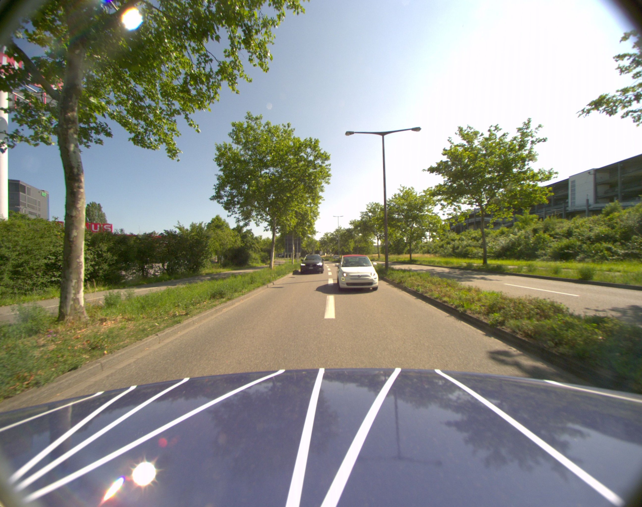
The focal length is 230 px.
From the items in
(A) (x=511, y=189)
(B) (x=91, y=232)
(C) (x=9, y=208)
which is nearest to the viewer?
(B) (x=91, y=232)

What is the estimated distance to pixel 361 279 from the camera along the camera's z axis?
9.90m

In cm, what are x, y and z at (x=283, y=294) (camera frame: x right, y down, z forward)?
(-165, 164, 955)

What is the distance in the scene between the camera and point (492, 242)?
40218 mm

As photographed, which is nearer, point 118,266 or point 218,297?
point 218,297

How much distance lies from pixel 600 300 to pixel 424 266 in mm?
17653

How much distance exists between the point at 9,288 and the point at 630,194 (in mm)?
99140

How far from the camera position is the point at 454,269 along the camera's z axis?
64.2 ft

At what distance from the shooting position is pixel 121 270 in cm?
1325

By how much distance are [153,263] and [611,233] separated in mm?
39416

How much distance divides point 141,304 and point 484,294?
1172 cm

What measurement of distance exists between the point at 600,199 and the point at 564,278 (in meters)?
74.0

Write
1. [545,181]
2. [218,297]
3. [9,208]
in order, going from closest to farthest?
[218,297] → [545,181] → [9,208]

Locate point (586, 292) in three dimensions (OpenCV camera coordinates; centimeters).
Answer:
(982, 135, 837)

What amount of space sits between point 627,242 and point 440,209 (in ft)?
51.7

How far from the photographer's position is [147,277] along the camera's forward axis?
1552cm

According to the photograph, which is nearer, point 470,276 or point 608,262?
point 470,276

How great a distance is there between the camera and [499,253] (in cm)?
3261

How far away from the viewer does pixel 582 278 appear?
33.1 feet

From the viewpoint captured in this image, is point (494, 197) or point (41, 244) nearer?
point (41, 244)

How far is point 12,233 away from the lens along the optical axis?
8603 millimetres

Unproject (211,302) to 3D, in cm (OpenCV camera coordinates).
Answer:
(-372, 156, 756)

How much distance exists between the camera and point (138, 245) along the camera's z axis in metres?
14.5
